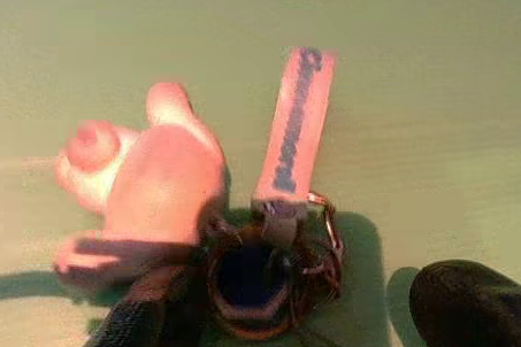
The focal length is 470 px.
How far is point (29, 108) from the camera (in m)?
0.122
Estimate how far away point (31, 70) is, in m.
0.127
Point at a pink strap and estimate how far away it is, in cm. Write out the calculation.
Position in the image: (295, 122)
Edge pixels: (269, 142), (316, 151)
Size in the image = sqrt((316 - 269)**2 + (151 - 142)**2) = 48 px
Actual size ~ 1.2 cm
Depth = focal length * actual size / size in the image = 470 * 1.2 / 48 = 11.8 cm
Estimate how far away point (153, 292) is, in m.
0.085
